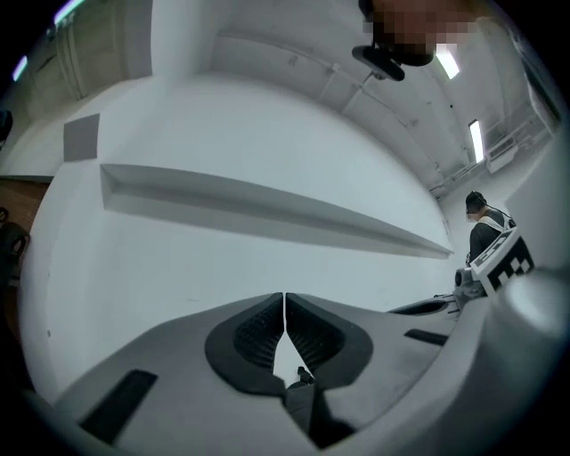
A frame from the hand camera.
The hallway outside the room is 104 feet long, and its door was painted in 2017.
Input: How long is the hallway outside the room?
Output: 104 feet
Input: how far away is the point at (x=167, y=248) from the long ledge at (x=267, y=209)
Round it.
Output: Approximately 48 centimeters
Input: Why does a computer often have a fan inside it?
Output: The fan moves air through the computer to keep its parts from getting too hot.
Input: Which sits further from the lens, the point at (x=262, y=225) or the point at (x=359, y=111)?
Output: The point at (x=359, y=111)
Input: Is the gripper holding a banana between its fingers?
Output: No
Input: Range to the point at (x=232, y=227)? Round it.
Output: Approximately 57 centimeters
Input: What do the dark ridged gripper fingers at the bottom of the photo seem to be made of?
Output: Rubber or soft plastic
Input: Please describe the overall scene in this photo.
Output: A wide, rounded camera view looks out over a grey gripper with dark fingers towards a large white wall with a long recess in it. A person in a dark cap and dark clothes stands at the right, near a black and white checkered panel. Bright lights and pipes can be seen on the ceiling.
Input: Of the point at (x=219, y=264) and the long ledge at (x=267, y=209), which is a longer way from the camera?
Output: The long ledge at (x=267, y=209)
